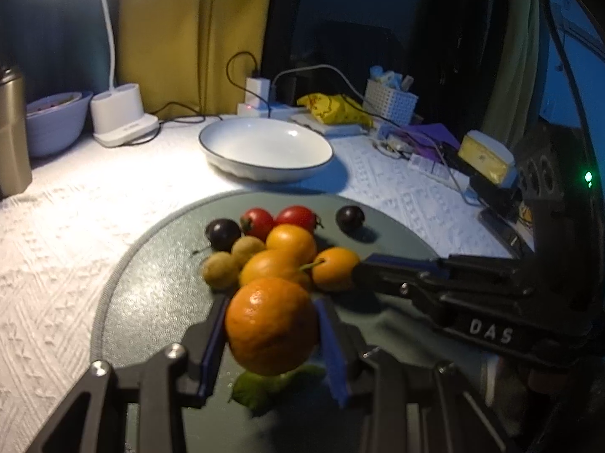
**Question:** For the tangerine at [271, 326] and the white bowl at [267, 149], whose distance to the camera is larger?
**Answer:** The white bowl.

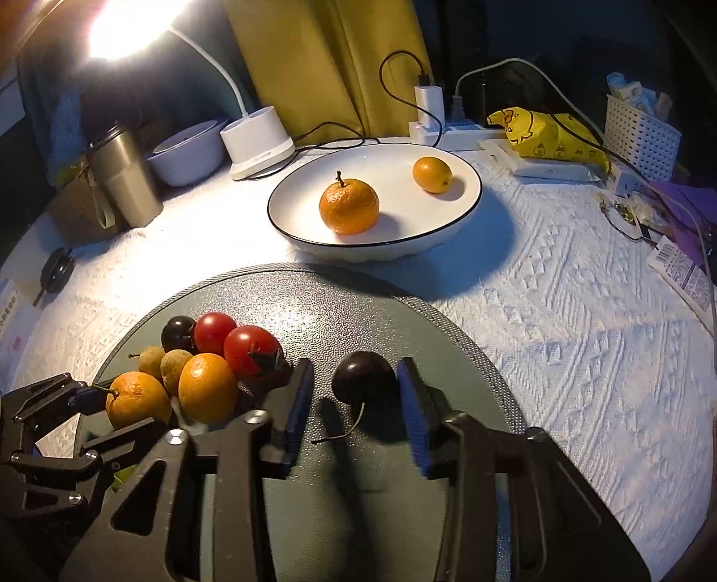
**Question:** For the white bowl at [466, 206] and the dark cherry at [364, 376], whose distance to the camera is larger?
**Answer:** The white bowl.

